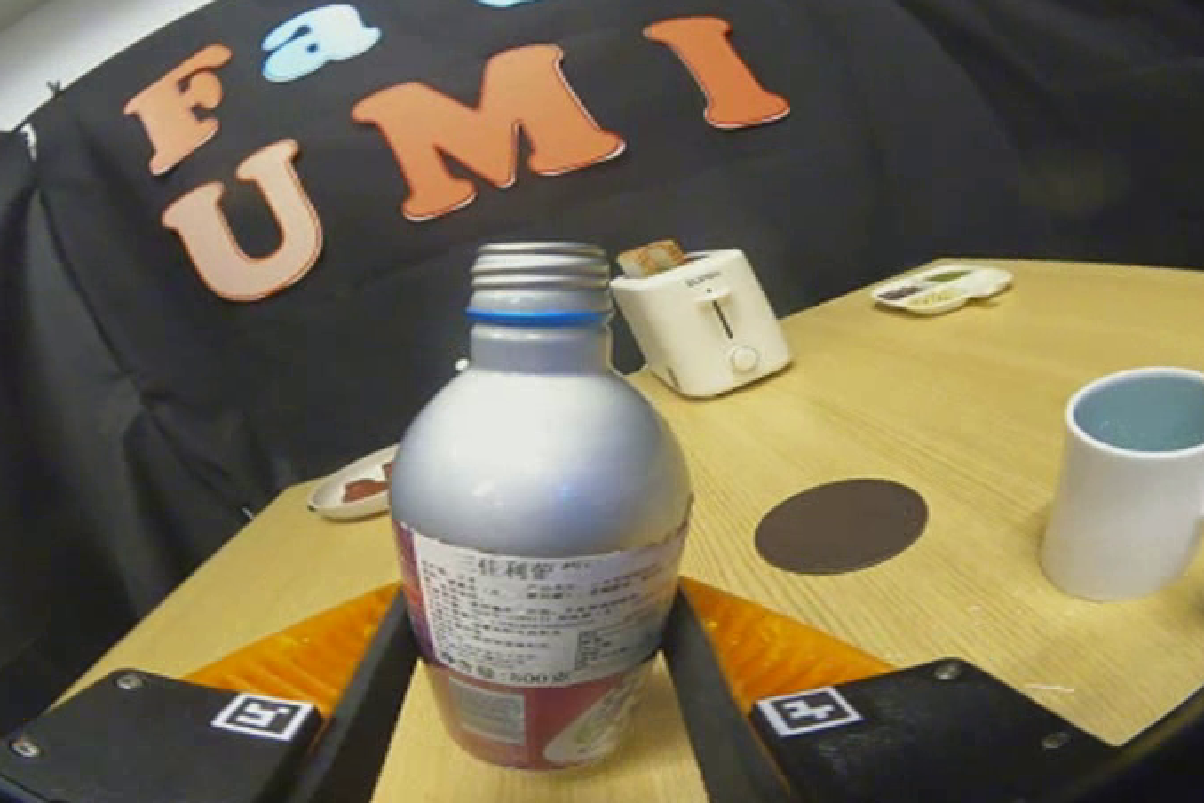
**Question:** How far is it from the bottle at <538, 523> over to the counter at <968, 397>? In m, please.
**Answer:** 0.381

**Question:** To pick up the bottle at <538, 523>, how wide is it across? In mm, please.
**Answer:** 58

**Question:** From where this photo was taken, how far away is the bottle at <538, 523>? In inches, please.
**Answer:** 3.8

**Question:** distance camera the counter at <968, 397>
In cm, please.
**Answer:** 31.7

